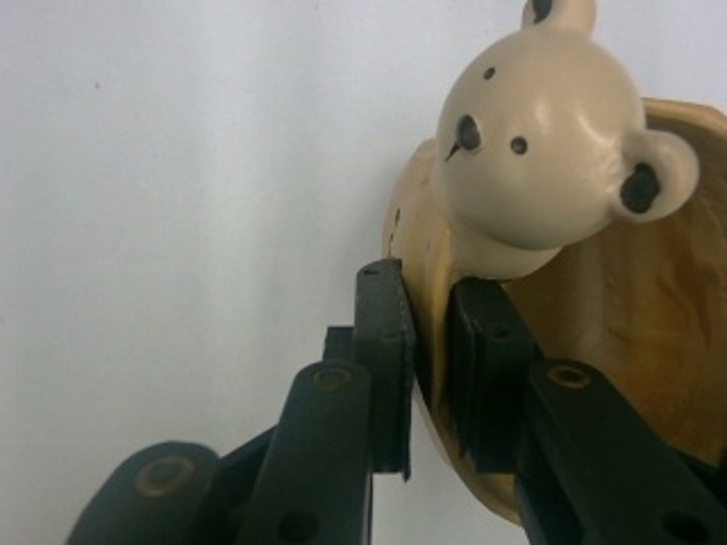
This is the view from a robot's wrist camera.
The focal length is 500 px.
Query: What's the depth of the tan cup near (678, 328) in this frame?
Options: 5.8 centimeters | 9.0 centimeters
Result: 9.0 centimeters
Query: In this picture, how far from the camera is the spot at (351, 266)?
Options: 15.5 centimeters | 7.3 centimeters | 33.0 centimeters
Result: 15.5 centimeters
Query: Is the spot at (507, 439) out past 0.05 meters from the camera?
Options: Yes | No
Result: Yes
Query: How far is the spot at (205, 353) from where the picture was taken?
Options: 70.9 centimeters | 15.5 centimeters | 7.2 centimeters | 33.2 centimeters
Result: 15.5 centimeters
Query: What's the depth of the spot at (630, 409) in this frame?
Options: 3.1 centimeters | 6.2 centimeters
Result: 6.2 centimeters
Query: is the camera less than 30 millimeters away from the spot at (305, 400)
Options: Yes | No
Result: No
